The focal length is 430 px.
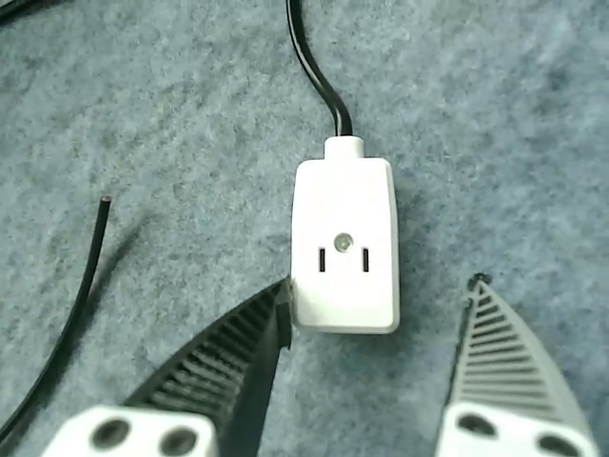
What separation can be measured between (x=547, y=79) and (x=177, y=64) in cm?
12.5

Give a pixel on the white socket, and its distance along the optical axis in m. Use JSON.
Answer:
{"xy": [343, 245], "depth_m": 0.116}

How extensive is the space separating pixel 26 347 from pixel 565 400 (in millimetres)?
169

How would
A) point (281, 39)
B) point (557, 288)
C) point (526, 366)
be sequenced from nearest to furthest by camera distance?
point (526, 366) < point (557, 288) < point (281, 39)

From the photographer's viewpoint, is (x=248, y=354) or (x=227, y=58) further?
(x=227, y=58)

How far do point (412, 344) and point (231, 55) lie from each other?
0.116 meters

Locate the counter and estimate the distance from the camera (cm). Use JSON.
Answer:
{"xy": [496, 115], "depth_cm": 13.3}

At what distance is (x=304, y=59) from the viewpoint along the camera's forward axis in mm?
146

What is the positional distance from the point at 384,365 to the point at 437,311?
23mm

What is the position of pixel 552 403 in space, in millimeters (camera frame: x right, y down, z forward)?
(45, 32, 78)

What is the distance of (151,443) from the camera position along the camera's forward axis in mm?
72

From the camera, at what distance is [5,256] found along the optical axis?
0.165 m

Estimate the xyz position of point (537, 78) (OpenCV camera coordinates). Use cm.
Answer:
(7.1, -4.5, 13.1)

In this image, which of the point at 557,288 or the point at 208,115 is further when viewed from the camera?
the point at 208,115

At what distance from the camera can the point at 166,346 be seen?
0.146 m

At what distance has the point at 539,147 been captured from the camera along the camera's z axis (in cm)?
12.9

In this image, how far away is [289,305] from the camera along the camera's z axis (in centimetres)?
11.4

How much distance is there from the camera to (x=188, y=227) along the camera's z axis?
0.150m

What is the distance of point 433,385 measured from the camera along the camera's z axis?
127 mm
